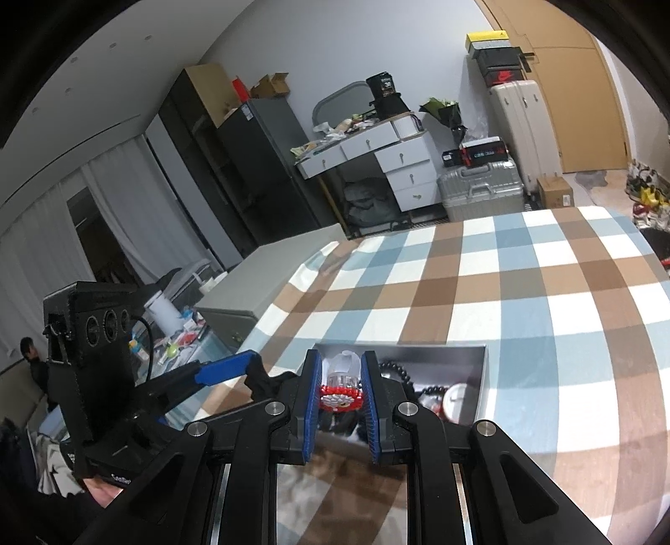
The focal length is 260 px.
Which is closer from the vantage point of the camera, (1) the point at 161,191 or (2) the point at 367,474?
(2) the point at 367,474

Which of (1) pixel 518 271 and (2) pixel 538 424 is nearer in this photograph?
(2) pixel 538 424

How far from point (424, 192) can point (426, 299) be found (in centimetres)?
144.0

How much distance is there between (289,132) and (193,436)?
7.581 ft

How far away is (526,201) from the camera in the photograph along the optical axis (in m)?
1.18

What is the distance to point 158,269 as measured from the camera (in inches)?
104.62

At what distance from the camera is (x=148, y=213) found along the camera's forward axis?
8.263ft

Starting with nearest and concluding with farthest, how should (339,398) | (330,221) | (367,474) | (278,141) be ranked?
(339,398) < (367,474) < (278,141) < (330,221)

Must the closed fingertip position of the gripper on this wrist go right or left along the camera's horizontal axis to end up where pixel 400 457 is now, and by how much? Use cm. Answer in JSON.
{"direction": "right", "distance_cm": 1.7}

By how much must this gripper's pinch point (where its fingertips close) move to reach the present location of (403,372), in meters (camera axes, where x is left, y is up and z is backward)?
(-0.057, -0.040, -0.101)

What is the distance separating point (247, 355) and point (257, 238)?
2606 millimetres

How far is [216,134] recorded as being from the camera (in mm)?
1940

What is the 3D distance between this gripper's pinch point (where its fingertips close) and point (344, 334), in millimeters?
250

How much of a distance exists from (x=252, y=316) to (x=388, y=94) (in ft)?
5.09

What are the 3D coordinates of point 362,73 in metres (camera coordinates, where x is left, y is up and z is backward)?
(-0.163, 1.695, -1.483)

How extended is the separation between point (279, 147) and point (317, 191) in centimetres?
50.0

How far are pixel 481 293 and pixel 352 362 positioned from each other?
261 millimetres

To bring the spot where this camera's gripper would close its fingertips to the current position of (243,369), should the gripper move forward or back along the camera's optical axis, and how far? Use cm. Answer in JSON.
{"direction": "forward", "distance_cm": 6.9}

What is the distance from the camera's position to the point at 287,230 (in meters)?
2.29

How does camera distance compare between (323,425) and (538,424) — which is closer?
(538,424)

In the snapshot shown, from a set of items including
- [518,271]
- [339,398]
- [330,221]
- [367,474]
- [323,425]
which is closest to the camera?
[339,398]

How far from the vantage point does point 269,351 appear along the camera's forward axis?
43.3cm

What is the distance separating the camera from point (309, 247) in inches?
25.16

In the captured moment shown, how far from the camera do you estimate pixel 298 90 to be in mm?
1759

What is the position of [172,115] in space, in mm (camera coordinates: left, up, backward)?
(1856, 1927, -1868)

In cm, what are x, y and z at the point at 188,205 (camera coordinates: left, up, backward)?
(190.4, 106.9, -267.6)

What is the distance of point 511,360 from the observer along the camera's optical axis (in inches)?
8.35
